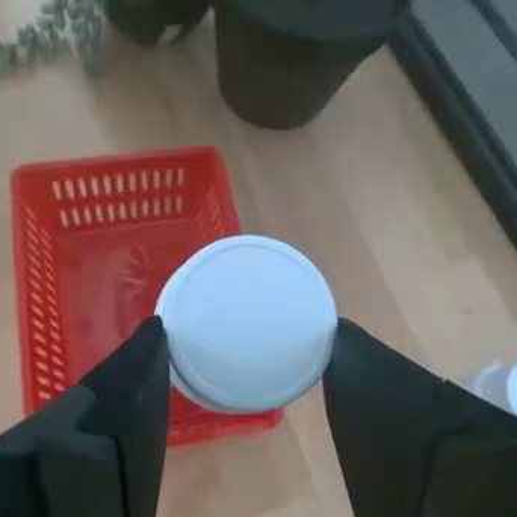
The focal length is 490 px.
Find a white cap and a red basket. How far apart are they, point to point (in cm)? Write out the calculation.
White cap: at (245, 303), depth ≈ 9.7 cm
Red basket: at (118, 216), depth ≈ 29.8 cm
Difference across the image ≈ 6.7 cm
Depth difference = 29.8 − 9.7 = 20.1 cm
Distance = √(difference across the image² + depth difference²) = √(6.7² + 20.1²) = 21.2 cm
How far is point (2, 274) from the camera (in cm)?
29.4
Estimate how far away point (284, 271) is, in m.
0.10
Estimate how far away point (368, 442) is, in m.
0.08
